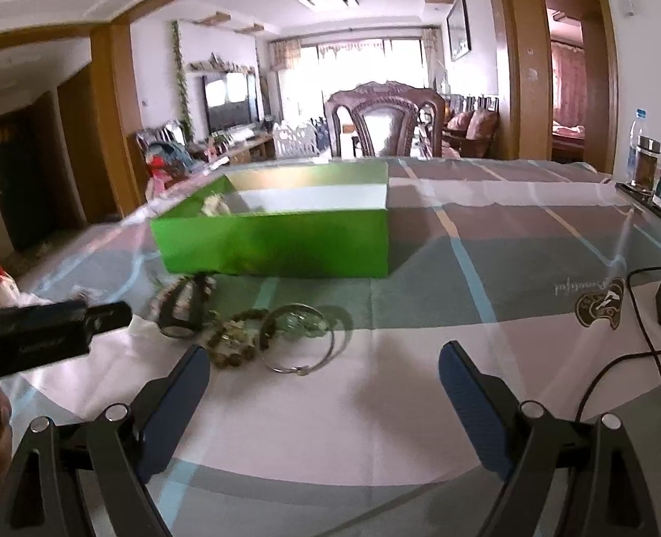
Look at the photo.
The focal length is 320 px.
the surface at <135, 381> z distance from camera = 21.4 centimeters
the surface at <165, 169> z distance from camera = 278.5 centimeters
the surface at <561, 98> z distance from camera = 390.1 centimeters
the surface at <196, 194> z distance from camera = 42.4 centimeters
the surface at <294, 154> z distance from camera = 494.3 centimeters
